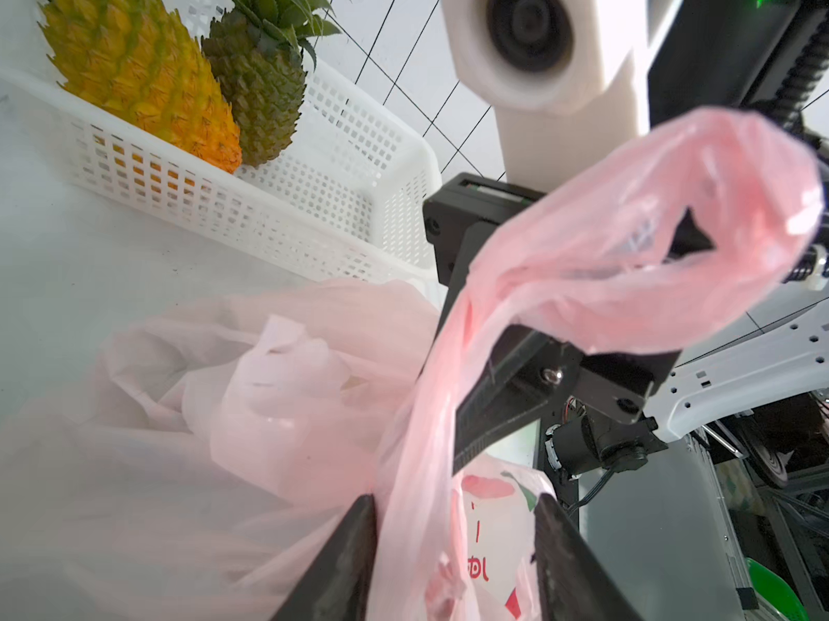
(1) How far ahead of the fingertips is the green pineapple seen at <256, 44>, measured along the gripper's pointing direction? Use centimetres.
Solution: About 31.0 cm, forward only.
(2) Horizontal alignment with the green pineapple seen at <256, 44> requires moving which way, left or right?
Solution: Going by the photo, left.
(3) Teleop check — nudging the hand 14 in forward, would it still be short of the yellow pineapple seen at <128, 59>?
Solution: no
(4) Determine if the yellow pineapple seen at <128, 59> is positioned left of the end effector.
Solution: yes
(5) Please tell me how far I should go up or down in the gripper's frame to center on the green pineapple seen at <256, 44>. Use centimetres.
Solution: The up/down move of the end effector in its own frame that lines it up with the green pineapple seen at <256, 44> is 14.6 cm up.
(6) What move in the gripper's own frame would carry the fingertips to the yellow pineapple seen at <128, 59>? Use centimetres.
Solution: Go 20.9 cm left, 12.3 cm up and 21.6 cm forward.
